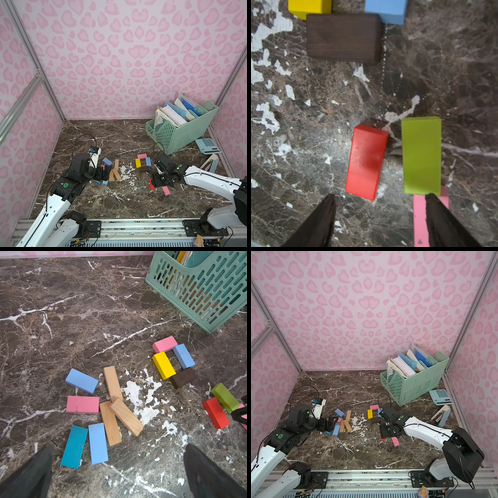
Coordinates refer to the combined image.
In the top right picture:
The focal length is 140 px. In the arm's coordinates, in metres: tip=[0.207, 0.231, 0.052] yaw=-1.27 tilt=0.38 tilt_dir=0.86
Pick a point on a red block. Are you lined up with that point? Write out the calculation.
Red block: pixel (366, 161)
Spot straight below the gripper: (389, 171)
Offset right in the image ≈ -0.019 m
Offset up in the image ≈ 0.014 m
Image right, in the arm's axes = (cos(yaw), sin(yaw)) = (cos(-1.27), sin(-1.27)) = (0.296, -0.955)
Image up, in the arm's axes = (-sin(yaw), cos(yaw)) = (0.955, 0.296)
Move = offset right * image right + offset up * image up = -0.019 * (0.296, -0.955) + 0.014 * (0.955, 0.296) = (0.008, 0.022) m
New position = tip + move = (0.207, 0.231) + (0.008, 0.022) = (0.215, 0.253) m
Length of the move = sqrt(0.008^2 + 0.022^2) = 0.023 m
Lined up (within 0.02 m)? 0.023 >= 0.02, so no
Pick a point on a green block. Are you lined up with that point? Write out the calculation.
Green block: pixel (421, 155)
Spot straight below the gripper: (389, 171)
Offset right in the image ≈ 0.027 m
Offset up in the image ≈ 0.024 m
Image right, in the arm's axes = (cos(yaw), sin(yaw)) = (cos(-1.27), sin(-1.27)) = (0.296, -0.955)
Image up, in the arm's axes = (-sin(yaw), cos(yaw)) = (0.955, 0.296)
Move = offset right * image right + offset up * image up = 0.027 * (0.296, -0.955) + 0.024 * (0.955, 0.296) = (0.031, -0.019) m
New position = tip + move = (0.207, 0.231) + (0.031, -0.019) = (0.238, 0.212) m
Length of the move = sqrt(0.031^2 + (-0.019)^2) = 0.036 m
Lined up (within 0.02 m)? 0.036 >= 0.02, so no
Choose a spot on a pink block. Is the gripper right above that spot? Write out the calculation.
Pink block: pixel (419, 220)
Spot straight below the gripper: (389, 171)
Offset right in the image ≈ 0.029 m
Offset up in the image ≈ -0.035 m
Image right, in the arm's axes = (cos(yaw), sin(yaw)) = (cos(-1.27), sin(-1.27)) = (0.296, -0.955)
Image up, in the arm's axes = (-sin(yaw), cos(yaw)) = (0.955, 0.296)
Move = offset right * image right + offset up * image up = 0.029 * (0.296, -0.955) + (-0.035) * (0.955, 0.296) = (-0.025, -0.038) m
New position = tip + move = (0.207, 0.231) + (-0.025, -0.038) = (0.182, 0.193) m
Length of the move = sqrt((-0.025)^2 + (-0.038)^2) = 0.045 m
Lined up (within 0.02 m)? 0.045 >= 0.02, so no
